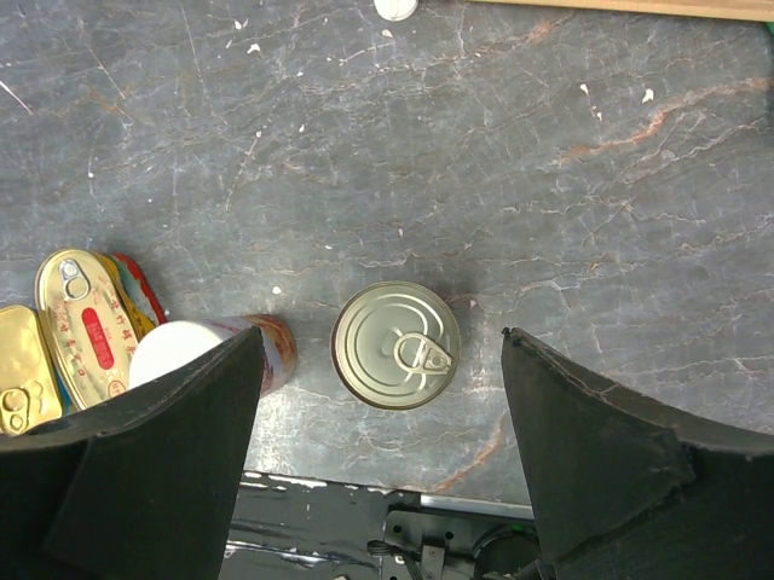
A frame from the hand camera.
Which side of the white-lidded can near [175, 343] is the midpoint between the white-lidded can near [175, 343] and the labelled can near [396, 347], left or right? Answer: right
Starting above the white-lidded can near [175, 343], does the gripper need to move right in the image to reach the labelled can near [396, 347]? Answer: yes
